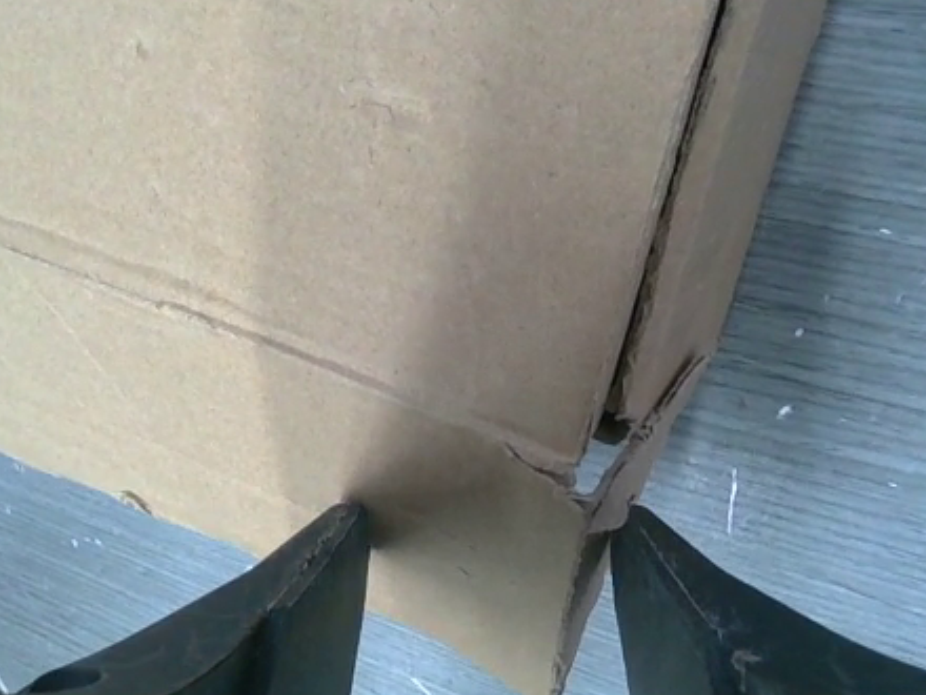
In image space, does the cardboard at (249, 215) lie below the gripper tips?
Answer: No.
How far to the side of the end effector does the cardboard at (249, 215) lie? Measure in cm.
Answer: Should be 3.8 centimetres left.
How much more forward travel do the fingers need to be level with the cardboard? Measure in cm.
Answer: 2.9 centimetres from the fingertips.
